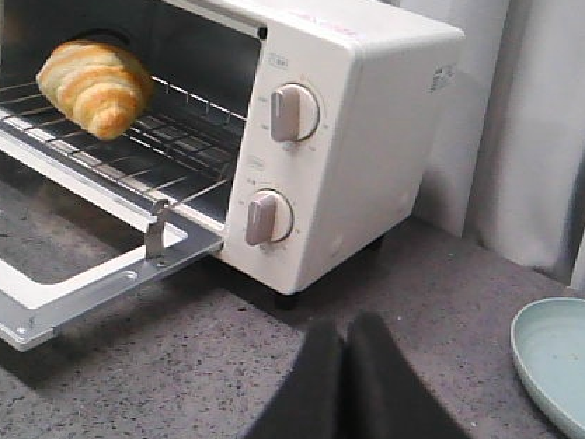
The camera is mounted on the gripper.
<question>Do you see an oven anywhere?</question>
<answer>yes</answer>
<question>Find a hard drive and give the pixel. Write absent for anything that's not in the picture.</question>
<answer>absent</answer>
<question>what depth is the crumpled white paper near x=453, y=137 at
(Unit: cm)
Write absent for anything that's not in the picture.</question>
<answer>absent</answer>
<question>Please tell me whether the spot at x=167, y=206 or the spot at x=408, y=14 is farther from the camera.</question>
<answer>the spot at x=408, y=14</answer>
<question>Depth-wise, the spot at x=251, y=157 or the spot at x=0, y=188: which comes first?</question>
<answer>the spot at x=251, y=157</answer>
